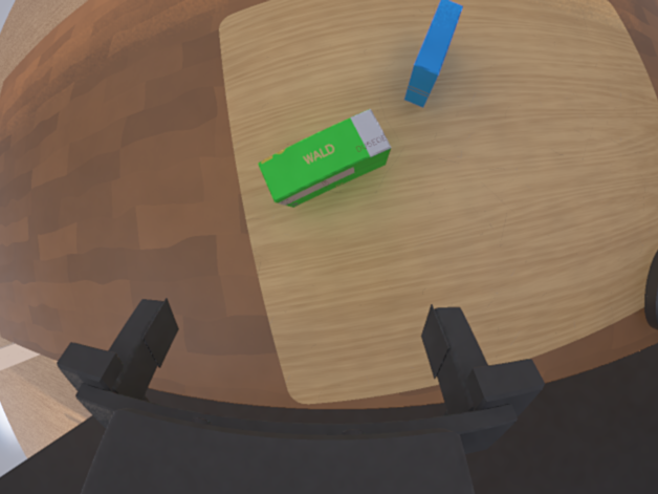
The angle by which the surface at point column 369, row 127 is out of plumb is 90 degrees.
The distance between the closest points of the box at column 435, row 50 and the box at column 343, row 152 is 3.5 centimetres.
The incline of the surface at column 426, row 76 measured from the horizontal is 89 degrees.
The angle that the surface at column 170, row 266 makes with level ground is 0 degrees.
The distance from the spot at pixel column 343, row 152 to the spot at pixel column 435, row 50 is 8.1 centimetres.
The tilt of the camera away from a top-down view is 8 degrees.
